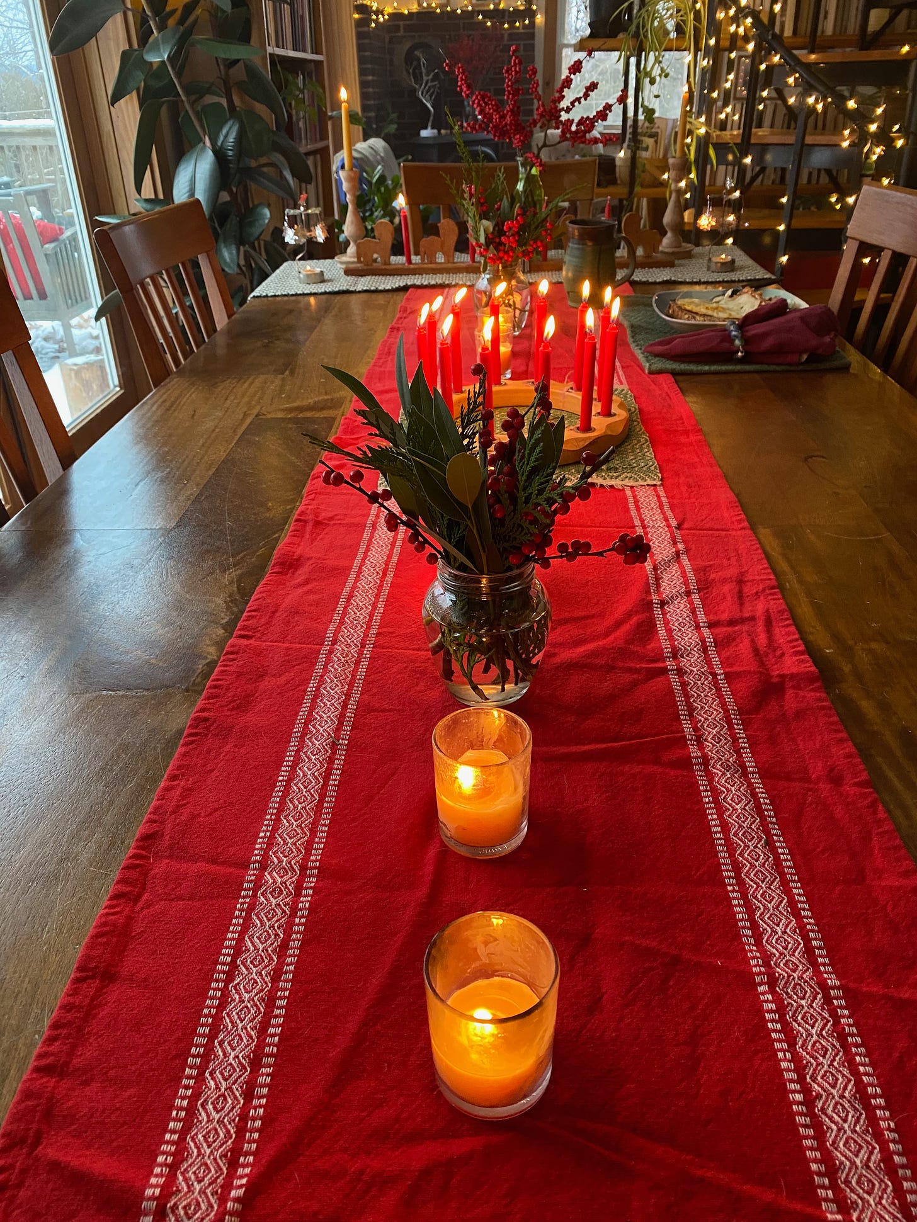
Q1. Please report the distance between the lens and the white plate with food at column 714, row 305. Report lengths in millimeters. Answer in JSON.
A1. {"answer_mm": 1893}

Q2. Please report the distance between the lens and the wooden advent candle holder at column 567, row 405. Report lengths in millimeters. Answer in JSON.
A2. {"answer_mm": 1506}

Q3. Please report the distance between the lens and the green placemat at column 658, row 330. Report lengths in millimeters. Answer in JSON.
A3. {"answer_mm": 1861}

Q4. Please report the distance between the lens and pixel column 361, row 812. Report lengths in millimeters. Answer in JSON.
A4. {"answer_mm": 1037}

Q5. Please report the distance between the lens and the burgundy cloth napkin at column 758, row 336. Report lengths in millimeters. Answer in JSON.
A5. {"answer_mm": 1716}

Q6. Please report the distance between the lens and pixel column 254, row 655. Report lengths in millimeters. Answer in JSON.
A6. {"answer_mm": 1181}

